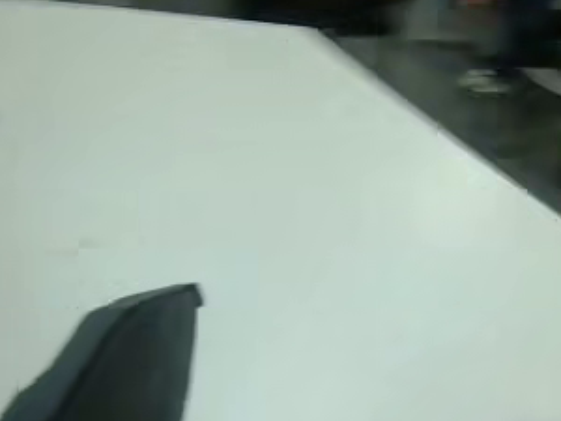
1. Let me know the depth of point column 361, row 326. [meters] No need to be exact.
0.38 meters
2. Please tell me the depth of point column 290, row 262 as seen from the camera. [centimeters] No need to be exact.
43 centimeters
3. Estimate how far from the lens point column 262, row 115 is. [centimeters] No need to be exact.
65 centimeters
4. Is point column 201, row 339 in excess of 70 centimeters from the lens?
nope
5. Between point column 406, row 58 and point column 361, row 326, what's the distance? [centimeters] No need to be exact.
316 centimeters
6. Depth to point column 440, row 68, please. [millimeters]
3308 millimeters
